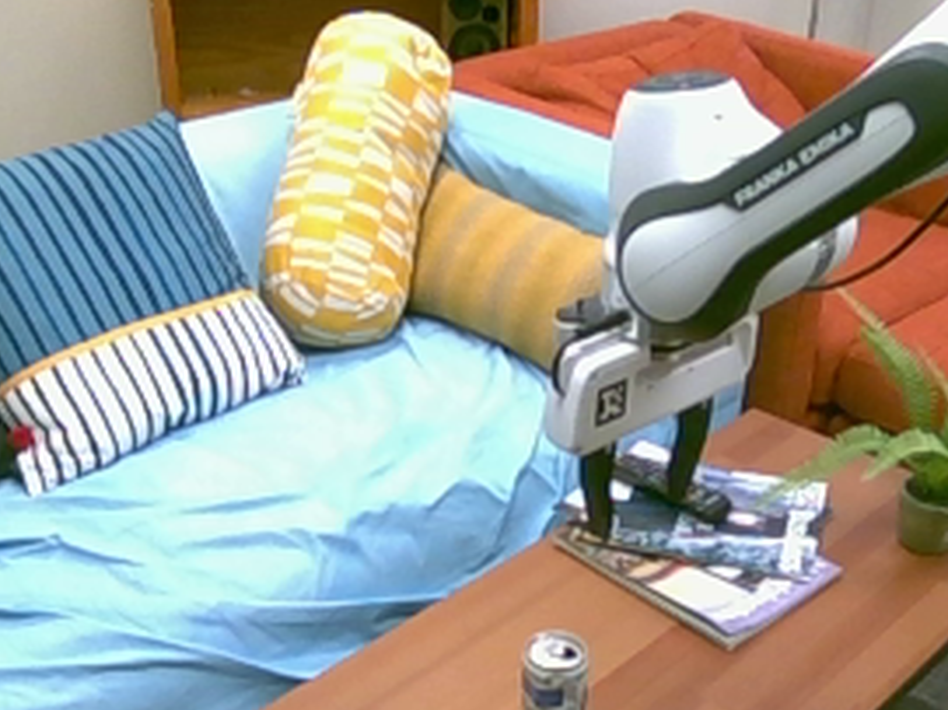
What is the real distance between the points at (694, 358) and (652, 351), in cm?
5.9
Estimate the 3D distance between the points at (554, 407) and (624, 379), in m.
0.06
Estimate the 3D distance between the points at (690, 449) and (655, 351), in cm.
13.0
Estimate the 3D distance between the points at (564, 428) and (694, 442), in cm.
16.0
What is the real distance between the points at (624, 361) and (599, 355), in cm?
2.2
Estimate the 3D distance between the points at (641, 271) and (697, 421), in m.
0.27
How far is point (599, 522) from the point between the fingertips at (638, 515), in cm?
5.1
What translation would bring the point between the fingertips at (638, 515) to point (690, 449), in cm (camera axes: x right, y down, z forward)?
4.1, -5.3, -1.3
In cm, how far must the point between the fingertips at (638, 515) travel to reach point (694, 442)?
7.4
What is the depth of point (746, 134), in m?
0.89
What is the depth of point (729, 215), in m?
0.80
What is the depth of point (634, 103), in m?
0.91
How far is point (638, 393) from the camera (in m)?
1.02
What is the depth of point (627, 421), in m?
1.03
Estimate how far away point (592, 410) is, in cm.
99.5
